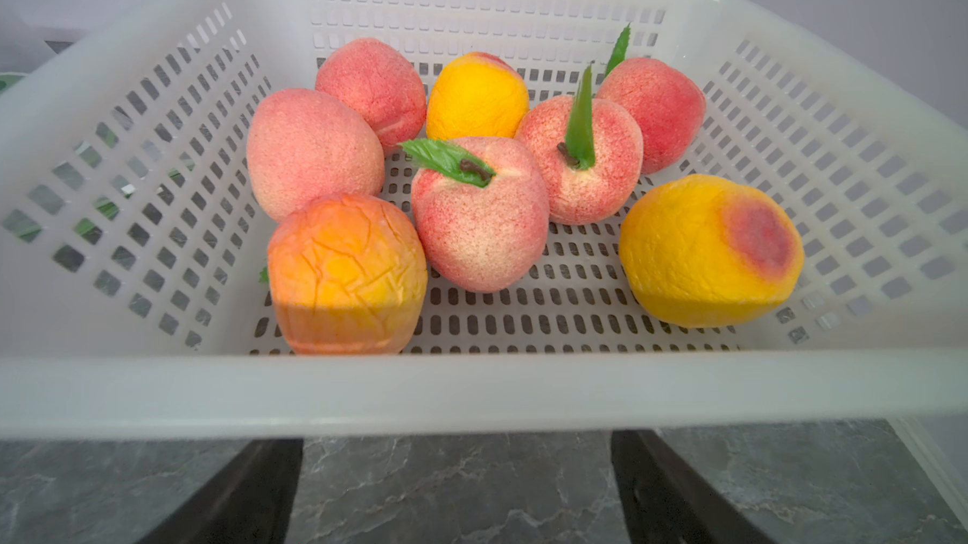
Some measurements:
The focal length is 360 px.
Q: in the gripper's own frame, how should the end effector translate to align with the reddish peach at (661, 97)? Measure in centimetres.

right 12.5 cm, up 5.8 cm

Q: in the gripper's own frame, how should the end effector translate to align with the white slotted basket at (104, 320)? Measure in centimetres.

left 11.6 cm, up 1.0 cm

Along the approach direction, how far is the reddish peach at (661, 97) past the fingertips? Measure in centimetres.

17.1 cm

Tell me the distance from the viewpoint to the white slotted basket. Measure in centimetres.

11.9 cm

